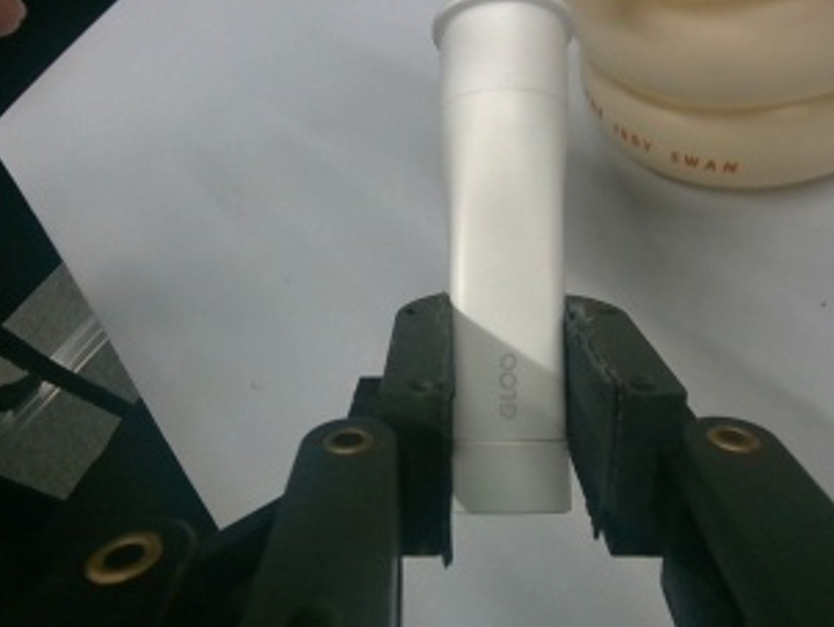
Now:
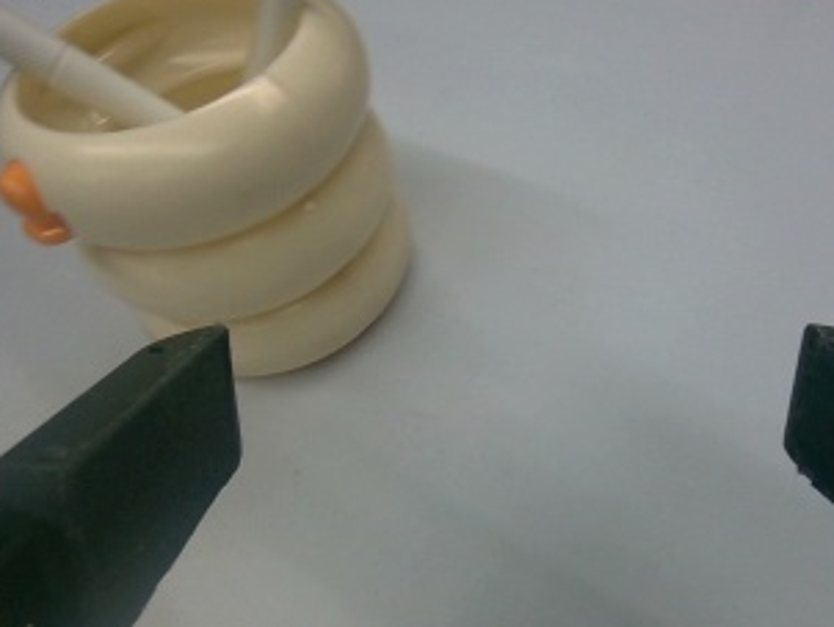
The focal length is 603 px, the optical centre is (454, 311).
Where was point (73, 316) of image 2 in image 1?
hidden
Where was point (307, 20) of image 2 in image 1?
out of view
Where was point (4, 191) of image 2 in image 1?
out of view
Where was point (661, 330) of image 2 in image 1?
out of view
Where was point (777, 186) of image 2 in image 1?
out of view
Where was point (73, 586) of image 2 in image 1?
on the gripper
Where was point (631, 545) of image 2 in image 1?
out of view
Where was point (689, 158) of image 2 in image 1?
out of view
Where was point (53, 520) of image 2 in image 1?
on the gripper
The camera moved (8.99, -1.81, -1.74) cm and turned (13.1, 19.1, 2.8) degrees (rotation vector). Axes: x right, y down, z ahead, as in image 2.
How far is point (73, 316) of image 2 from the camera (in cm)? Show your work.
Match in image 1: hidden, so can't triangulate
Estimated depth ≈ 24.1 cm
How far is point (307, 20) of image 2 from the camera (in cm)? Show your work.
Match in image 1: out of view, so can't triangulate
Estimated depth ≈ 15.6 cm
